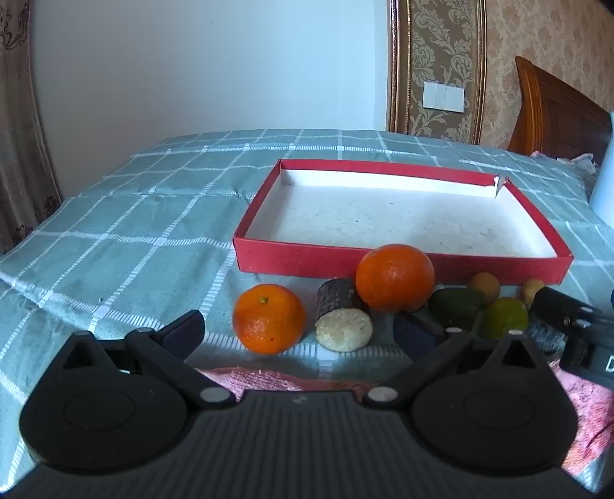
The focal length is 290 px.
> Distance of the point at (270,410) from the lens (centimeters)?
6 centimeters
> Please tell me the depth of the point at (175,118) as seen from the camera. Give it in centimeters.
81 centimeters
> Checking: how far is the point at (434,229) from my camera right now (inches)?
11 inches
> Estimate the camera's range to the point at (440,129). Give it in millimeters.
842 millimeters
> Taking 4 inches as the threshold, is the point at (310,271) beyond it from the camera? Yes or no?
yes
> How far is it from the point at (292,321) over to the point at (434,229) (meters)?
0.20 meters
